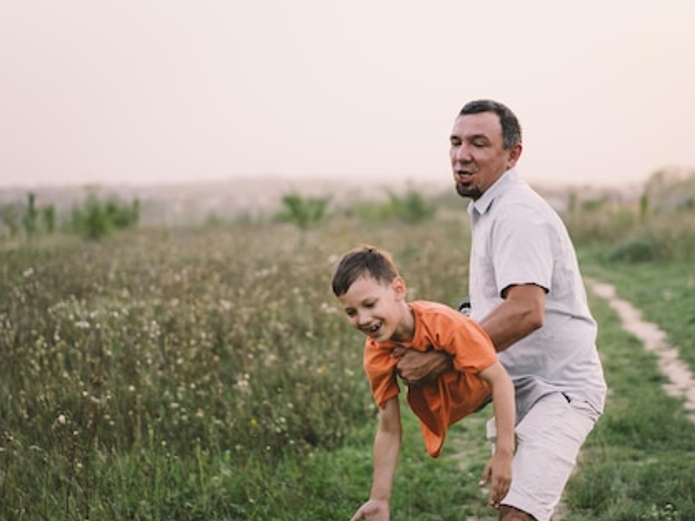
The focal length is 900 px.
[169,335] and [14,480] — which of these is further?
[169,335]

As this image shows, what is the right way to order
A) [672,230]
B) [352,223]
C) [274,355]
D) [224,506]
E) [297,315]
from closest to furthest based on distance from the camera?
[224,506], [274,355], [297,315], [672,230], [352,223]

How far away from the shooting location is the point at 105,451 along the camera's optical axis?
6029 millimetres

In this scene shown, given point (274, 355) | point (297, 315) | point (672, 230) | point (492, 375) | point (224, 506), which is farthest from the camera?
point (672, 230)

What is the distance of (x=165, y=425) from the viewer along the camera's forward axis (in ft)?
22.2

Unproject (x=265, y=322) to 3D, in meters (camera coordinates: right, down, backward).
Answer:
(-0.88, 0.67, -9.82)

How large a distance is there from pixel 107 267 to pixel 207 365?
648 centimetres

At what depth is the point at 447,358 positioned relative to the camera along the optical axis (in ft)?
11.2

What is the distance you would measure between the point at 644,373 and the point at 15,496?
6561 millimetres

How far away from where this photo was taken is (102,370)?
24.7ft

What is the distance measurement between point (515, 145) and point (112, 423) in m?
3.75

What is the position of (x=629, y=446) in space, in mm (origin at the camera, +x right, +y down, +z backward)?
(2220, 1473, -7005)

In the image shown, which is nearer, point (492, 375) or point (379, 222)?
point (492, 375)

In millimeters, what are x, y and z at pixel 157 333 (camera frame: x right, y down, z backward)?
(-1704, 660, -8233)

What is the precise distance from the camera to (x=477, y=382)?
344 cm

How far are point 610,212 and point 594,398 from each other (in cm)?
2622

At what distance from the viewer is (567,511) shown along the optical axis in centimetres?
577

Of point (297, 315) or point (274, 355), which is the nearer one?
point (274, 355)

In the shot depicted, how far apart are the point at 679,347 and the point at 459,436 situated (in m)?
4.37

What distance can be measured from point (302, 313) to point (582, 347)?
22.8 ft

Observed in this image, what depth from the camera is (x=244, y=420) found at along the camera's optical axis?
687 centimetres

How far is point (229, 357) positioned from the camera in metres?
8.55

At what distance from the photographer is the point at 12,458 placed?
5.93 m
